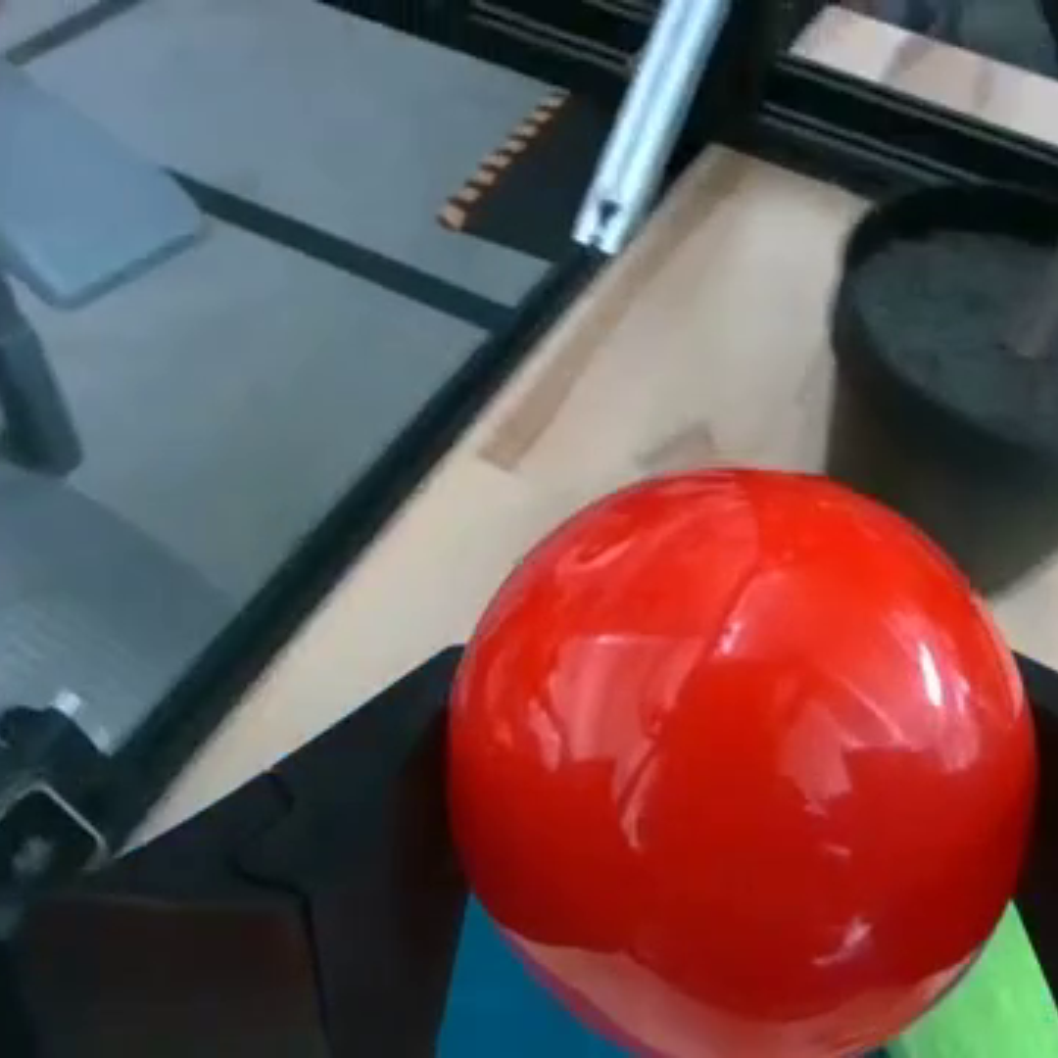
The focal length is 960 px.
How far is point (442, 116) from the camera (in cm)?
193.2
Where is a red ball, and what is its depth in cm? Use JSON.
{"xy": [745, 747], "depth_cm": 7.3}
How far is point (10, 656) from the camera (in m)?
0.433
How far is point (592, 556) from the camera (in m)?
0.083
